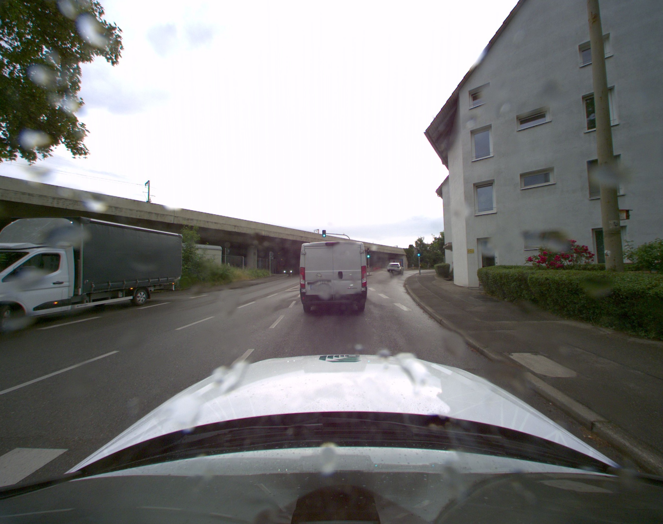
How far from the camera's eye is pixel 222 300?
11269mm

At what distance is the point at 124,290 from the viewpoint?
9.74m

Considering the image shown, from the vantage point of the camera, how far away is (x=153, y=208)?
2517cm

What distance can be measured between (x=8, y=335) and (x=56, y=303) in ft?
4.59

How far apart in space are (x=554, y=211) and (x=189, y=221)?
30948mm

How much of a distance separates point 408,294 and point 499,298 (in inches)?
158

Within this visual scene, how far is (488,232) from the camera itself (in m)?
11.9

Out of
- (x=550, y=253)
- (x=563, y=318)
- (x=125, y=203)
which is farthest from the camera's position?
(x=125, y=203)

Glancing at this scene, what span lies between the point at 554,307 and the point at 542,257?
200 centimetres

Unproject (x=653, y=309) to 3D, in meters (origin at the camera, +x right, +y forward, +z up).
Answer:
(5.05, 3.95, -0.77)

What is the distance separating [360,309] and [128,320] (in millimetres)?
6932

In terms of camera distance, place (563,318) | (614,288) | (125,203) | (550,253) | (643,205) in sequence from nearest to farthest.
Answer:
(614,288)
(563,318)
(550,253)
(643,205)
(125,203)

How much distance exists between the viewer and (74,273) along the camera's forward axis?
7.89m

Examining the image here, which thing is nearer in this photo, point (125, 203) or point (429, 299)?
point (429, 299)

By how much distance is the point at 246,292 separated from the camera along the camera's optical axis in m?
14.9

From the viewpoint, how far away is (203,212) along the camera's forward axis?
28.9m

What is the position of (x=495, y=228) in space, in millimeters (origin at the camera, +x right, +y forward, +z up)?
(7524, 11751, 1487)

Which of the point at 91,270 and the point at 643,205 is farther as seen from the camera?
the point at 643,205

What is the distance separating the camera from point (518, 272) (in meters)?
7.50

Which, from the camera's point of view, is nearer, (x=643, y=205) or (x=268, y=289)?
(x=643, y=205)

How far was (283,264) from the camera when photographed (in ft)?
243

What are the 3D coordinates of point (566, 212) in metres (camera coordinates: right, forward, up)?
(9.54, 10.28, 1.96)

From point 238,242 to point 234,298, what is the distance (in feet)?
85.1
